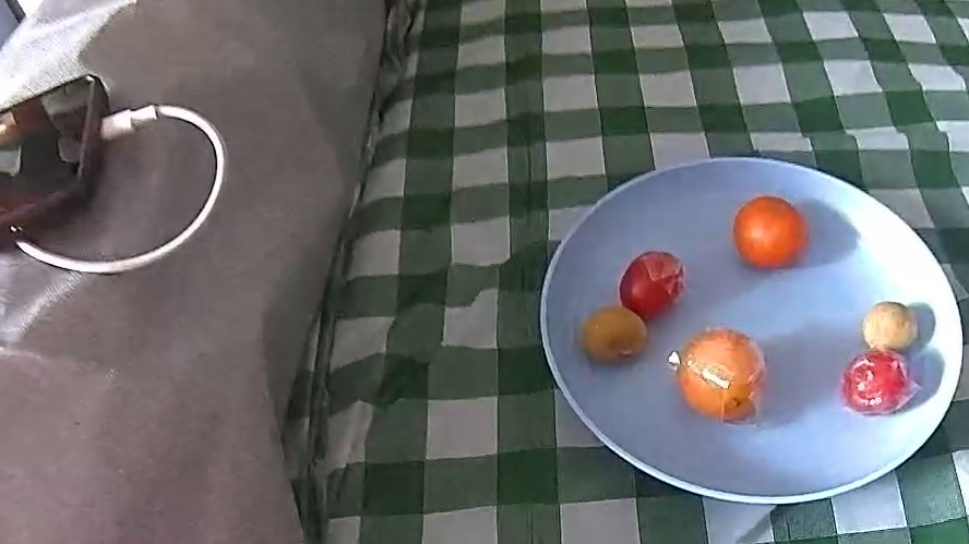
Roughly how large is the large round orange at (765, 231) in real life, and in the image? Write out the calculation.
Actual size ~ 3.8 cm
Opposite edges: (733, 231), (808, 231)
Apparent size = 808 - 733 = 75 px
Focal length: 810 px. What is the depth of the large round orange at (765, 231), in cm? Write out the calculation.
Distance = focal length * actual size / apparent size = 810 * 3.8 / 75 = 41.0 cm
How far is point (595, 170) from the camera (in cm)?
45.0
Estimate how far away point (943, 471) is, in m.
0.340
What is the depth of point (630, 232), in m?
0.404
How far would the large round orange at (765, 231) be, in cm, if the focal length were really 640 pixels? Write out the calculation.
Distance = focal length * actual size / apparent size = 640 * 3.8 / 75 = 32.4 cm
